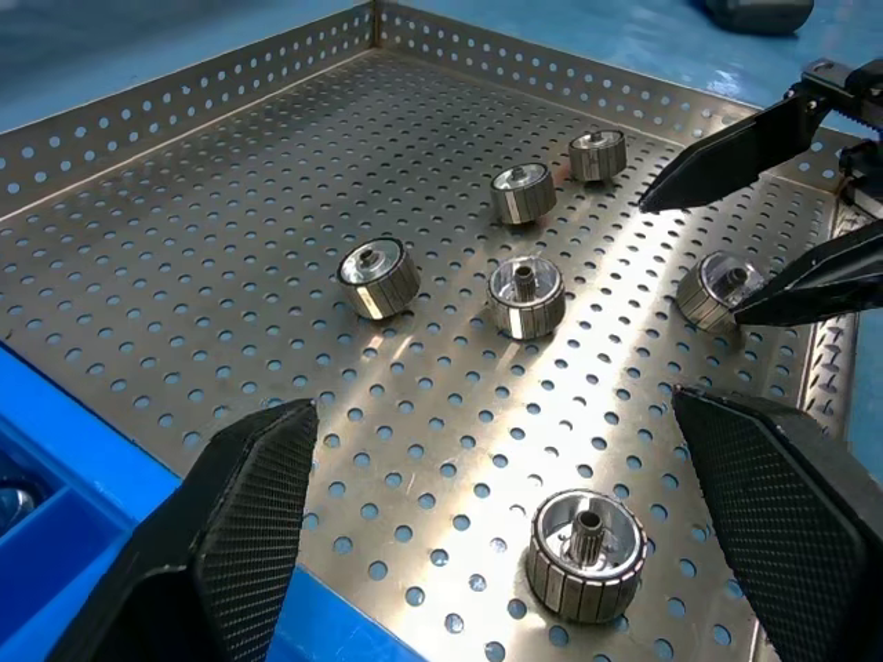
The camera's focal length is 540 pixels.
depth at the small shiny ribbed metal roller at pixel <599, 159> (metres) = 0.338
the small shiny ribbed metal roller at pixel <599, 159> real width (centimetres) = 3.5
